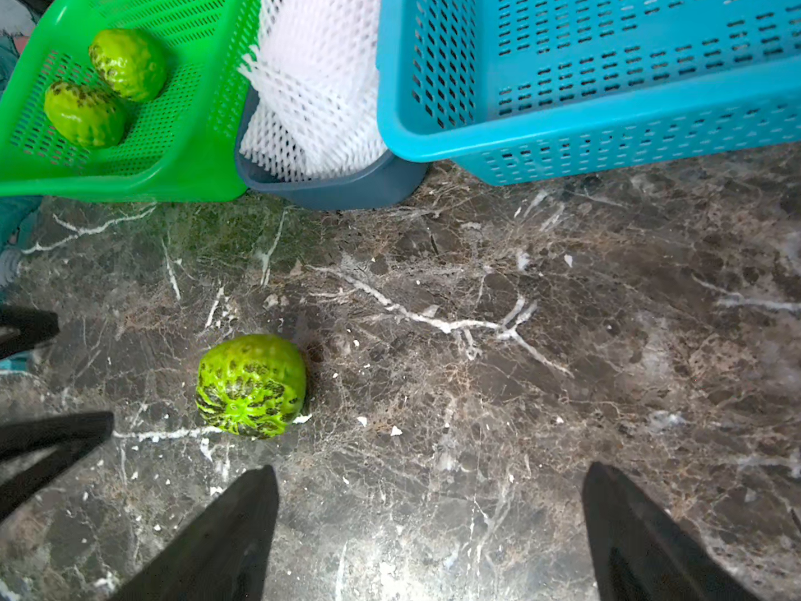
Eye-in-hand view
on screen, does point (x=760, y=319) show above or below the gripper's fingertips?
Point (x=760, y=319) appears above the gripper's fingertips in the image.

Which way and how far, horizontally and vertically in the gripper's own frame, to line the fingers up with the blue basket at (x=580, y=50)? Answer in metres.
It's 0.117 m right and 0.101 m up in the gripper's frame.

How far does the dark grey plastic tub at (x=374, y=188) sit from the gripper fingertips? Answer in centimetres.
21.7 cm.

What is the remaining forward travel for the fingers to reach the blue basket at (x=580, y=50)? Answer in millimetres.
It's 267 mm.

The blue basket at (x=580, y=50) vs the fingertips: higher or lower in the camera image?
The blue basket at (x=580, y=50) is higher in the camera image.

